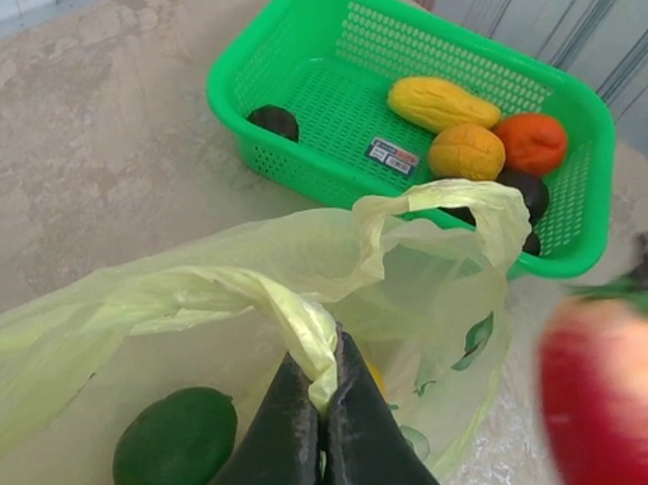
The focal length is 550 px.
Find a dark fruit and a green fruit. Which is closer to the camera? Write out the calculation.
Dark fruit: pixel (272, 118), depth ≈ 53.1 cm
Green fruit: pixel (176, 446), depth ≈ 34.2 cm
Comparison: 34.2 < 53.1
Answer: green fruit
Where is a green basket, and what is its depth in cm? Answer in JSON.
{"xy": [323, 53], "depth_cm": 66.2}
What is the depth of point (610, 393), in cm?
15.3
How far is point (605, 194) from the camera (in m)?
0.499
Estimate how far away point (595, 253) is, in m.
0.451
